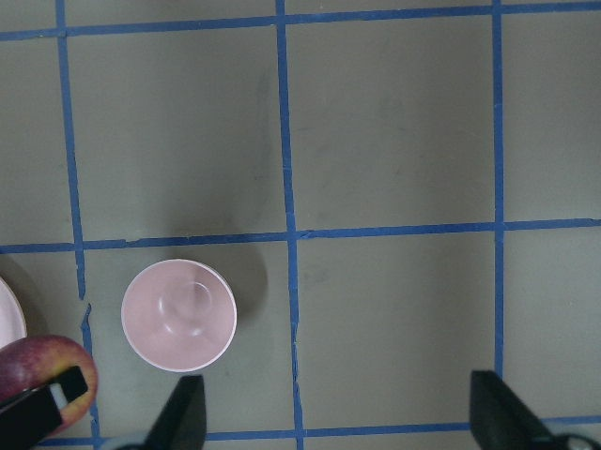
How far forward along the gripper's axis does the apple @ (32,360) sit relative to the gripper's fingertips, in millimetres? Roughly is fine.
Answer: 146
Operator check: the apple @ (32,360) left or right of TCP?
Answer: left
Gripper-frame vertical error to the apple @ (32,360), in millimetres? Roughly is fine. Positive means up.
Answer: -55
